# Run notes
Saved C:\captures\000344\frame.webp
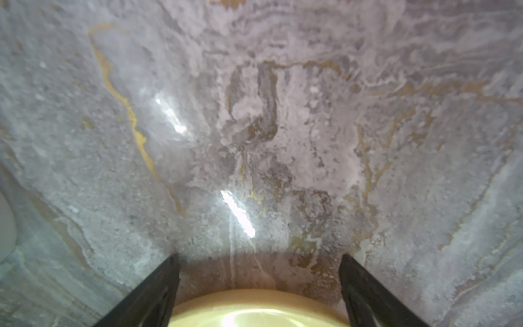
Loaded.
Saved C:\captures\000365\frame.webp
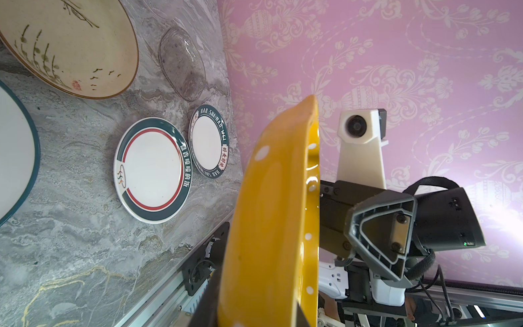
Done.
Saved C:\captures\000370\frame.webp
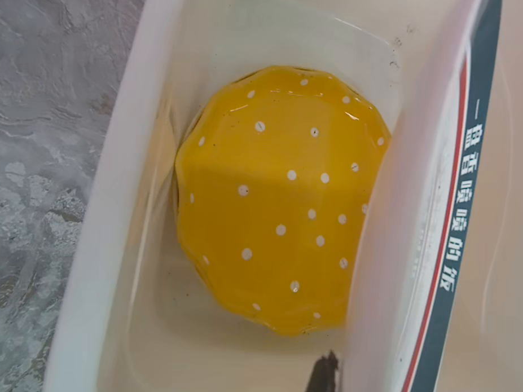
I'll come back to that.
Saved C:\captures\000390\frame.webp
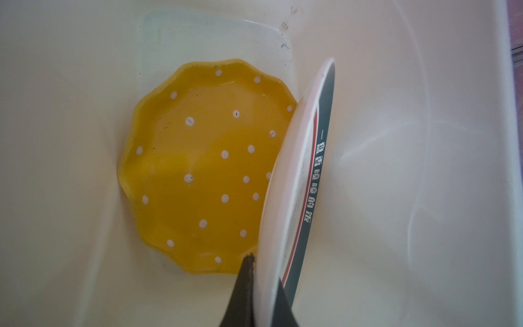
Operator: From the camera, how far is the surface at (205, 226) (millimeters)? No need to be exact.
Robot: Close to 180 mm.
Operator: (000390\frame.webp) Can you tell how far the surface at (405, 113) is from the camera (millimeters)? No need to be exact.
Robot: That's 125 mm.
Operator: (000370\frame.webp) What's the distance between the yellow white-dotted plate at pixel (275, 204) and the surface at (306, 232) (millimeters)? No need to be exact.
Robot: Somewhere around 32 mm.
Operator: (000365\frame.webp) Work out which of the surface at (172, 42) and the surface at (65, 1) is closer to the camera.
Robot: The surface at (65, 1), it seems.
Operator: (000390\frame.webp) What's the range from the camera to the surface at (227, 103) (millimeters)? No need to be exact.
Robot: I'd say 195 mm.
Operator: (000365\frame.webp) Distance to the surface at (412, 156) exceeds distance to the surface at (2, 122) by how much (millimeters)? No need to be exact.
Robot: 446 mm farther.
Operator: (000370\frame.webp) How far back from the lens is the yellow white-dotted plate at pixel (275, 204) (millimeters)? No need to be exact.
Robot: 295 mm from the camera.
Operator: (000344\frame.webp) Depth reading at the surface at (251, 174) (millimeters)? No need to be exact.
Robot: It's about 76 mm away.
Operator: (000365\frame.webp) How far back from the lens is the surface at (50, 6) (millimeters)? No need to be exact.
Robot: Looks like 262 mm.
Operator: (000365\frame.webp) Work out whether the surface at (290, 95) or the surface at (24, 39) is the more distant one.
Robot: The surface at (290, 95), I'd say.
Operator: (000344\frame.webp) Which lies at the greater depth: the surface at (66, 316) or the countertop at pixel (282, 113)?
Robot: The surface at (66, 316) is further away.
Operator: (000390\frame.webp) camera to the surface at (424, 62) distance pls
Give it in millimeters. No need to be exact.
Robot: I'd estimate 111 mm.
